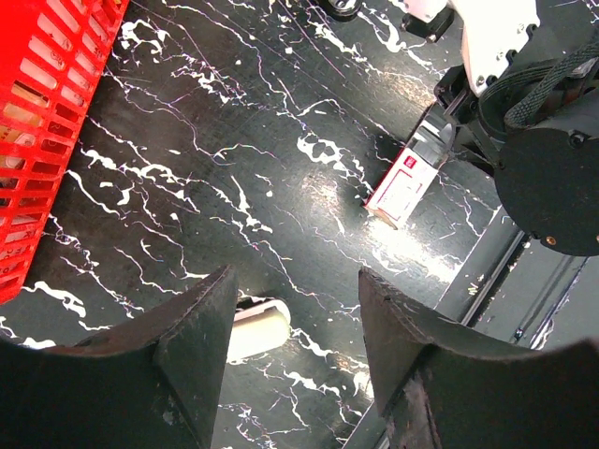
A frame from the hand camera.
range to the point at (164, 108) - 335 millimetres
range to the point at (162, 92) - 335 millimetres
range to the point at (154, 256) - 337 millimetres
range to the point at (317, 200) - 347 millimetres
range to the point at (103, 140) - 332 millimetres
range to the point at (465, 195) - 358 millimetres
